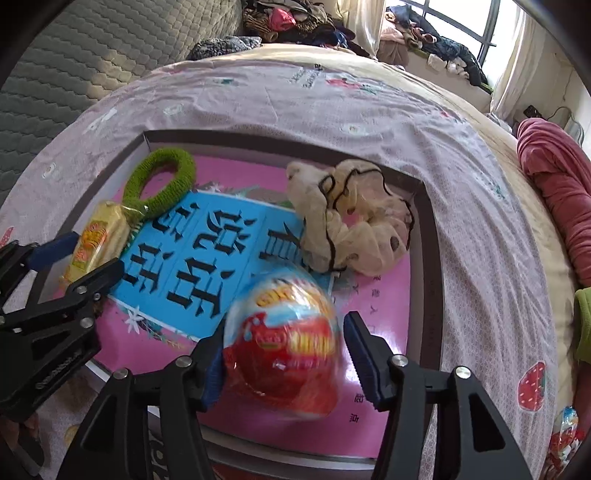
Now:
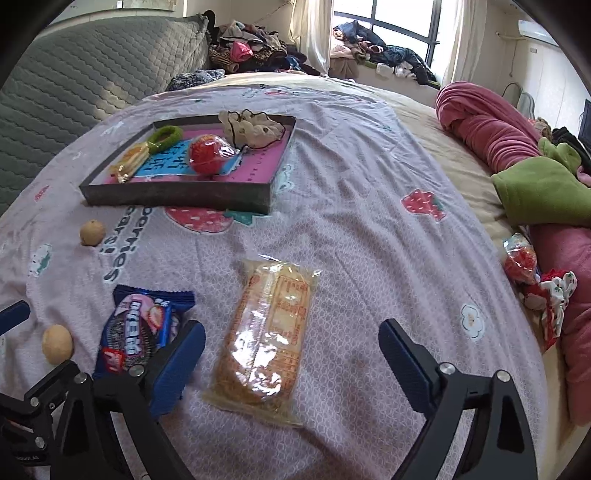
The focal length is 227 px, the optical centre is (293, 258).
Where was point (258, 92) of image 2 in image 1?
[315, 76]
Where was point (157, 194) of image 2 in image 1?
hidden
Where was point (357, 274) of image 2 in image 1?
out of view
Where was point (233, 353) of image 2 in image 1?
out of view
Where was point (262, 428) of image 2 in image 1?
out of view
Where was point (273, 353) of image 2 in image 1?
out of view
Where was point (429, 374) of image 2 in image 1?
on the gripper
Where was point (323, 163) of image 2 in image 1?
[465, 327]
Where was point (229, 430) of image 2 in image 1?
out of view
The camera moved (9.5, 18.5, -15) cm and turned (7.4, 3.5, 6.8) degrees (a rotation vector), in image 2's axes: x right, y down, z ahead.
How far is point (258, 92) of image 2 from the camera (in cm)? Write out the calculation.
In image 1: (315, 76)
Lens distortion: too large to triangulate
Depth by eye ≈ 58.5 cm
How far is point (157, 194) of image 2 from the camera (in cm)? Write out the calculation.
In image 1: hidden, so can't triangulate
Depth by eye ≈ 21.7 cm
